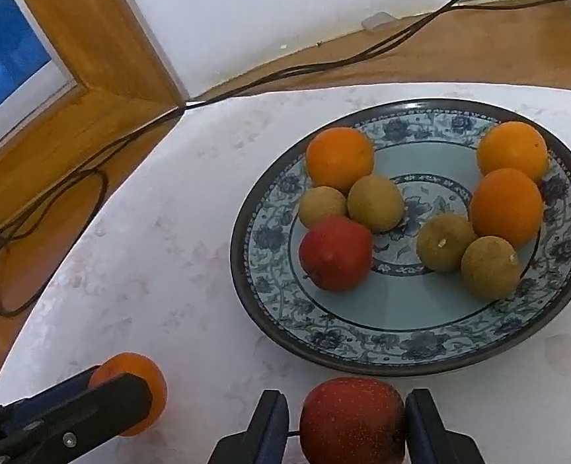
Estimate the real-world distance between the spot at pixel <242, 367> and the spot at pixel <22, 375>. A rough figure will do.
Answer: 0.20 m
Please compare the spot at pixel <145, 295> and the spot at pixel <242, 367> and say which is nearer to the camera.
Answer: the spot at pixel <242, 367>
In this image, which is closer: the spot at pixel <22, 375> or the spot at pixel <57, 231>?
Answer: the spot at pixel <22, 375>
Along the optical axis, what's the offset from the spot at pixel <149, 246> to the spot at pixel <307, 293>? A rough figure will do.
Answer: -0.09 m
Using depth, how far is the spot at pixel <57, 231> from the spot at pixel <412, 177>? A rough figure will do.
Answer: 0.36 m
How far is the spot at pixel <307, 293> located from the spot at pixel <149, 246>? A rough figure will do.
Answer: 0.14 m
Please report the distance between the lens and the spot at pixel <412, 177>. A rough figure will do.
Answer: 0.21 m
